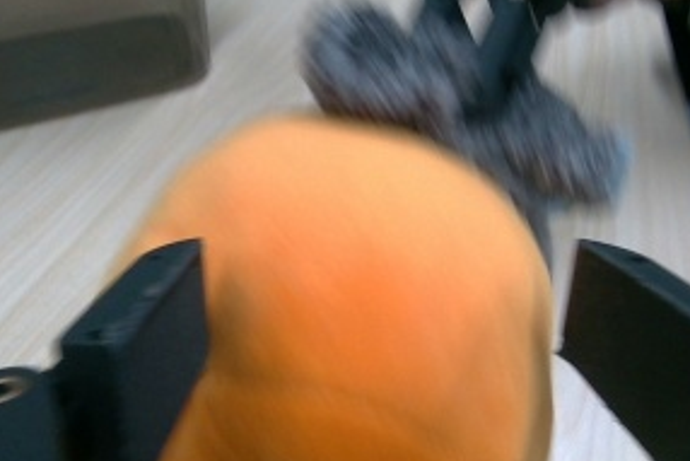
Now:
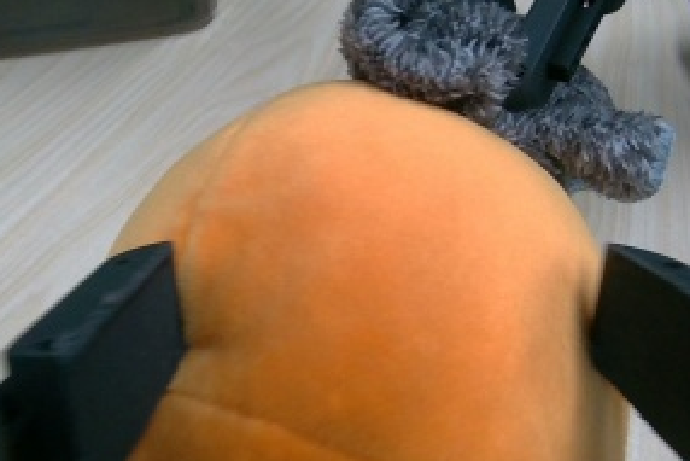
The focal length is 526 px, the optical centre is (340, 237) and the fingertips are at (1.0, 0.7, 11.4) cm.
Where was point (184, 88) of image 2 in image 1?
[184, 141]
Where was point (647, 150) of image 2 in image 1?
[602, 157]
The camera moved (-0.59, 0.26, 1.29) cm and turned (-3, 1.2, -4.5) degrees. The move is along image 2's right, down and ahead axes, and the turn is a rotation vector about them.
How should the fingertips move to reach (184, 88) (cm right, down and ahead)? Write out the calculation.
Same point in image 1: (184, 141)
Lens distortion: small
Without the rotation = (184, 141) rotated by (3, -1.2, 4.5) degrees = (179, 99)
Shift in y = 99 - 88 = 11 px
Pixels from centre = 99 - 237 = -138 px
Depth = (focal length × move down - pixels from centre × move ahead) / shift = (526 × 0.26 - (-138) × 1.29) / 11 = (136.76 - (-178.02)) / 11 = 314.78 / 11 = 28.6 cm
Right of the camera = (x - centre x) × depth / focal length = (184 - 340) × 28.6 / 526 = -8.5 cm
Down from the camera = (y - centre y) × depth / focal length = (88 - 237) × 28.6 / 526 = -8.1 cm
Offset = (right, down, depth) - fingertips = (-8.5, -8.1, 28.6) - (1.0, 0.7, 11.4) = (-9.5, -8.8, 17.2) cm
Between the fingers? no
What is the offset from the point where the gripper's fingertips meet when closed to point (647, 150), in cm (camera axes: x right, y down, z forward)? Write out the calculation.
Same point in image 1: (602, 157)
Lens distortion: small
Without the rotation = (602, 157) rotated by (3, -1.2, 4.5) degrees = (597, 150)
Shift in x = 597 - 647 = -50 px
Pixels from centre = 597 - 340 = 257 px
Depth = (focal length × move right - pixels from centre × move ahead) / shift = (526 × (-0.59) - 257 × 1.29) / (-50) = (-310.34 - 331.53) / (-50) = -641.87 / (-50) = 12.8 cm
Right of the camera = (x - centre x) × depth / focal length = (647 - 340) × 12.8 / 526 = 7.5 cm
Down from the camera = (y - centre y) × depth / focal length = (150 - 237) × 12.8 / 526 = -2.1 cm
Offset = (right, down, depth) - fingertips = (7.5, -2.1, 12.8) - (1.0, 0.7, 11.4) = (6.5, -2.8, 1.4) cm
Between the fingers? no
